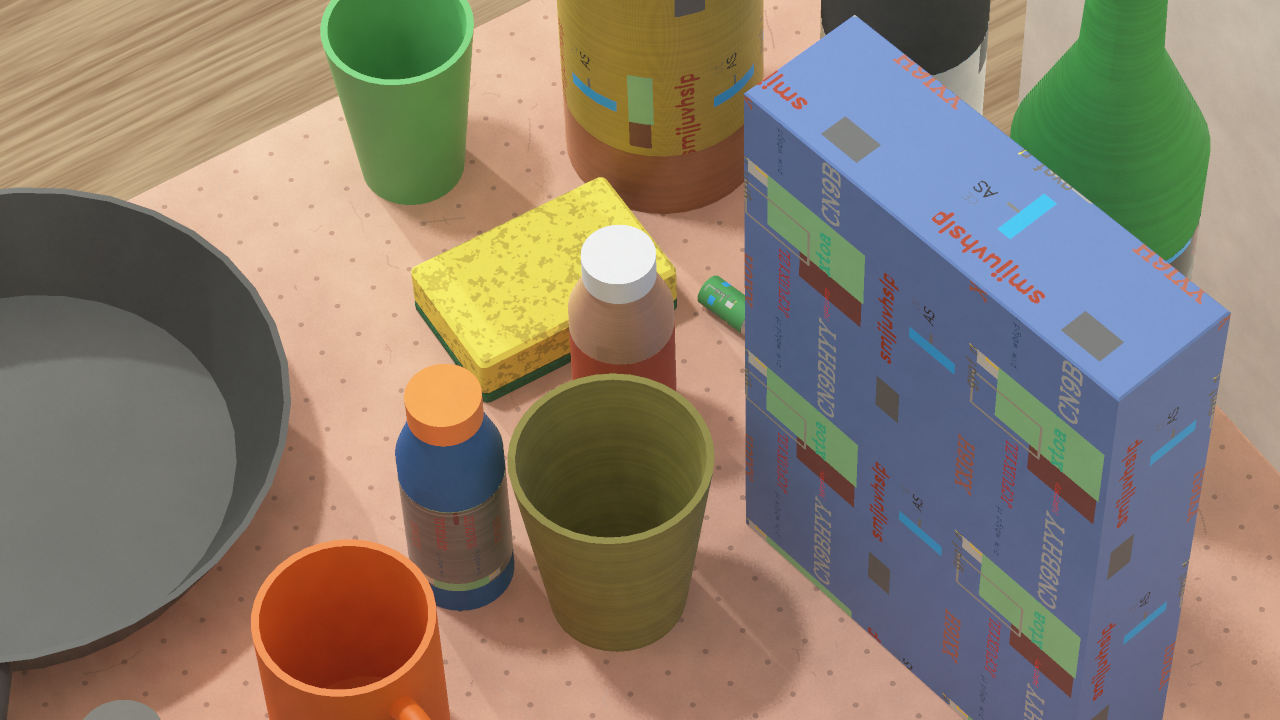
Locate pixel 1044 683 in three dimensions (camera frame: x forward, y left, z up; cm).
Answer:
(142.3, -15.3, -12.2)

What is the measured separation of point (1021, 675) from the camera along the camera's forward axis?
143.5 cm

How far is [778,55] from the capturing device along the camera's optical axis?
5.605 feet

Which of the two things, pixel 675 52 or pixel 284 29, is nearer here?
pixel 675 52

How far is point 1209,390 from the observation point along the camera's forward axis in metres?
1.305

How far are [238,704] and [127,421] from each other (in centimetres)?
14.8

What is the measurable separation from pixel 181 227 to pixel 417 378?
19.1 centimetres

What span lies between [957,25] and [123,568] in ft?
1.334

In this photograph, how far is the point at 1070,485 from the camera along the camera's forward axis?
131.4 centimetres

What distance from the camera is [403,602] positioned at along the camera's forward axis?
1.458 meters

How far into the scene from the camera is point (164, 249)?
1607 mm

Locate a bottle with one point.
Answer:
(622, 309)

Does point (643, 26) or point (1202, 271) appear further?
point (1202, 271)

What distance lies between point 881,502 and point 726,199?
25.6cm

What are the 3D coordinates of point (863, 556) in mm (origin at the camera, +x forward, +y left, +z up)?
(1485, -88, -77)

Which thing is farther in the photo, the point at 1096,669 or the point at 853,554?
the point at 853,554

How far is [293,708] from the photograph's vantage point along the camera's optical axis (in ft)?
4.646

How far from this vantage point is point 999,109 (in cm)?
285.0
